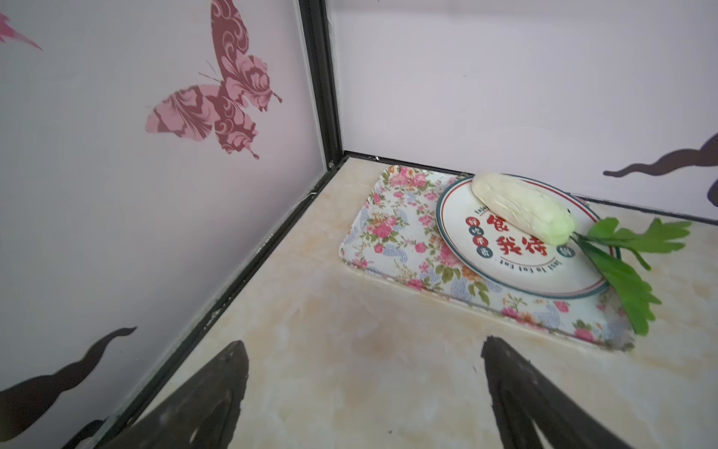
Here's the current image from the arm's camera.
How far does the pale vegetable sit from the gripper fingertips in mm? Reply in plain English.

About 287 millimeters from the pale vegetable.

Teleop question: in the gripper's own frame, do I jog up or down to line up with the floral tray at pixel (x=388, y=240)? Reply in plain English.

You'd move down.

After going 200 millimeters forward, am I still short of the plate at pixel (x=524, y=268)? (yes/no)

no

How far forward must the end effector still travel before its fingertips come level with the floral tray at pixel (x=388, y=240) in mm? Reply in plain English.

Something like 212 millimeters.

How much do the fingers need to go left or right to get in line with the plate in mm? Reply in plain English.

Best guess: 180 millimeters right.

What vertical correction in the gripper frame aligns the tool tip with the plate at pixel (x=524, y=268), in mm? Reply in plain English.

It's 87 millimeters down.

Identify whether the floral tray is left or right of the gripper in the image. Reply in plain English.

Hmm, right.

